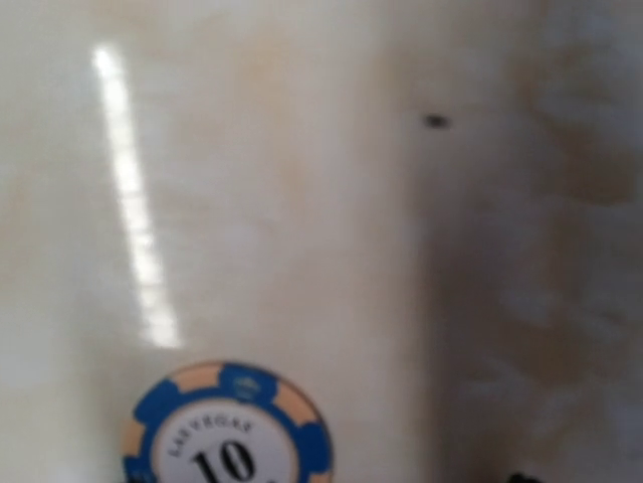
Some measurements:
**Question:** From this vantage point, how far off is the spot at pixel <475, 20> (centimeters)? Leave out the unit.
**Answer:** 8

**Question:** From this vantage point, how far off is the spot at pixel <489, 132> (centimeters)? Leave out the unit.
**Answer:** 9

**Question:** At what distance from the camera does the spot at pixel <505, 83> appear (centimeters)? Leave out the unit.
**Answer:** 8

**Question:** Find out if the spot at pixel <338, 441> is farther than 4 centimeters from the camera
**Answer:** Yep.

